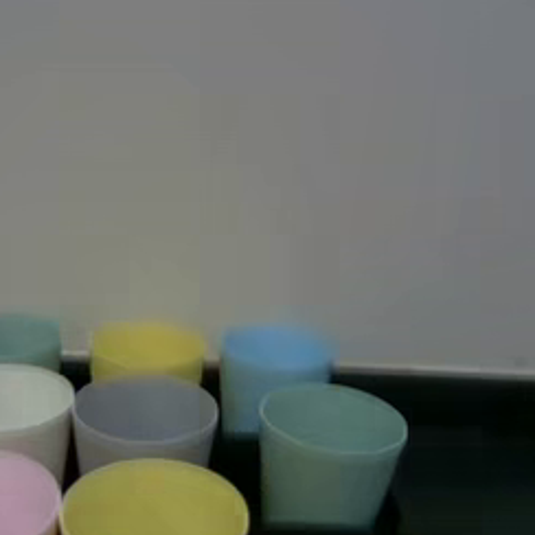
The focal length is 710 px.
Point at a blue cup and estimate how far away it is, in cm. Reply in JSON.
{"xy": [283, 345], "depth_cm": 49.1}
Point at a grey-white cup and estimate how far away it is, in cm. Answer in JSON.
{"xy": [143, 415], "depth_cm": 40.2}
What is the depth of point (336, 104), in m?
0.46
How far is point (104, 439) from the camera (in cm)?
34.0
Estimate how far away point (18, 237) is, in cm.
48.9
